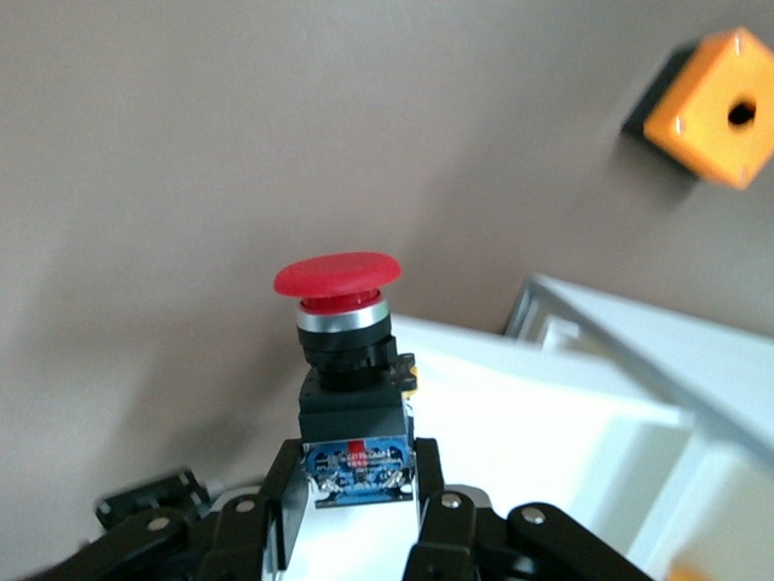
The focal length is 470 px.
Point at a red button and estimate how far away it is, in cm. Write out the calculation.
Position in the image: (340, 276)
Opposite edges: (275, 289), (395, 278)
Apparent size = sqrt((395 - 275)^2 + (289 - 278)^2) = 121 px
Physical size: about 3.9 cm
Depth = focal length * physical size / apparent size = 470 * 3.9 / 121 = 15.1 cm
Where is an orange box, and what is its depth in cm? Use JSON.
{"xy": [712, 110], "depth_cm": 32.0}
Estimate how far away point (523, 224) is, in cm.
40.1
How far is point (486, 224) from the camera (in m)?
0.40
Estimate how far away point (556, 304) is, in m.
0.36
